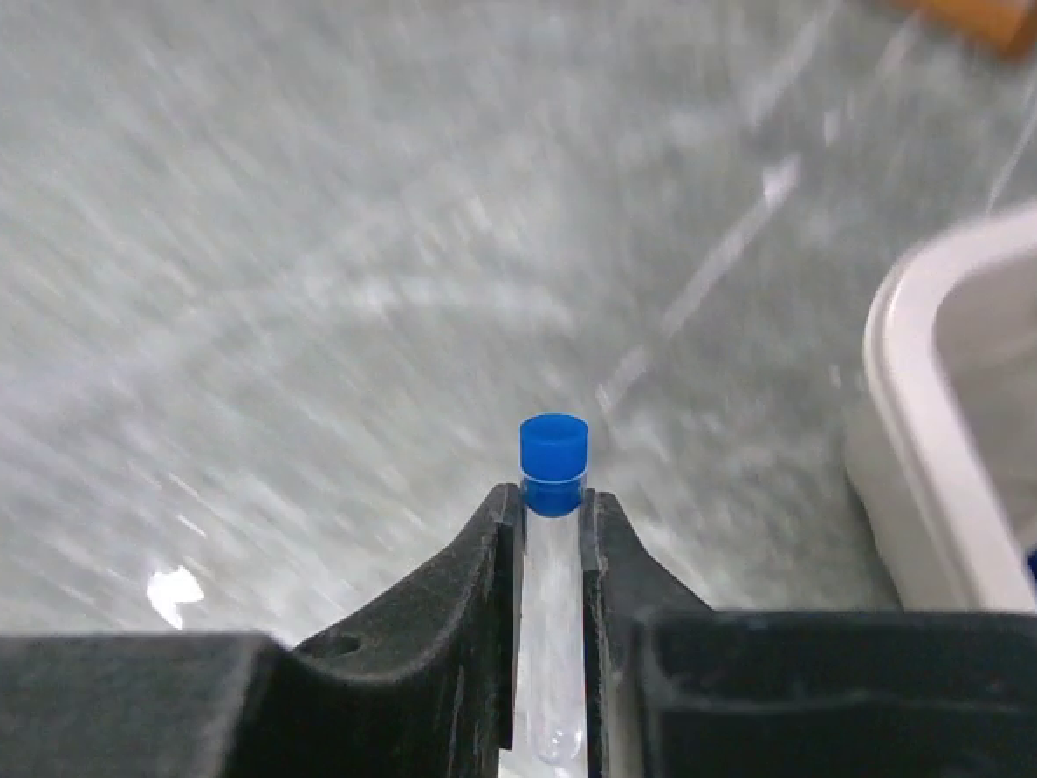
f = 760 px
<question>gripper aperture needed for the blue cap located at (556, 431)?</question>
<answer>1.2 cm</answer>
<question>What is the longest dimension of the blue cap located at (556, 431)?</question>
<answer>1.9 cm</answer>
